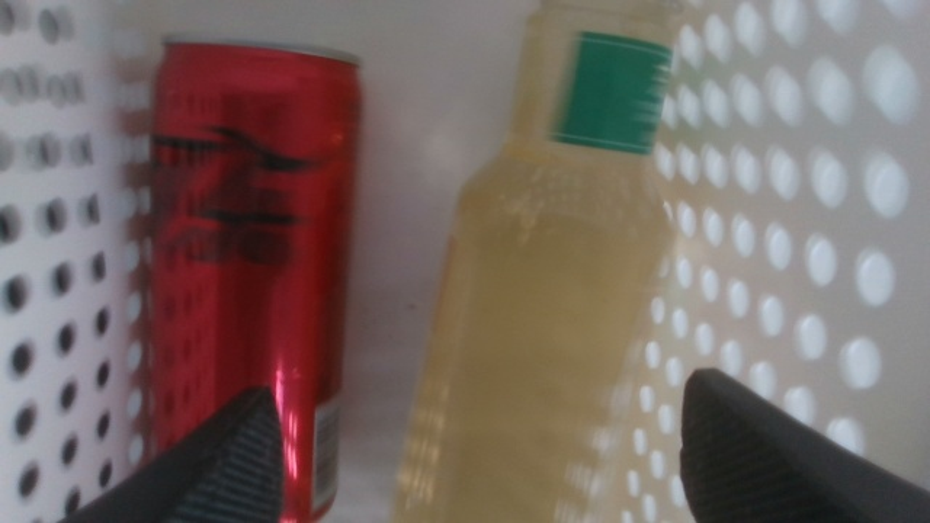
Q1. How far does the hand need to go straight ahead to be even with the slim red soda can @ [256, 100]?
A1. ~3.2 inches

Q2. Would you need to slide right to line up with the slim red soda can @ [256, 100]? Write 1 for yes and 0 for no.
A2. 0

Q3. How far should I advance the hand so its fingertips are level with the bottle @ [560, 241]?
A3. ~2.9 inches

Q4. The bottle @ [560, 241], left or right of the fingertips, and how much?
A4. 0.9 inches to the right

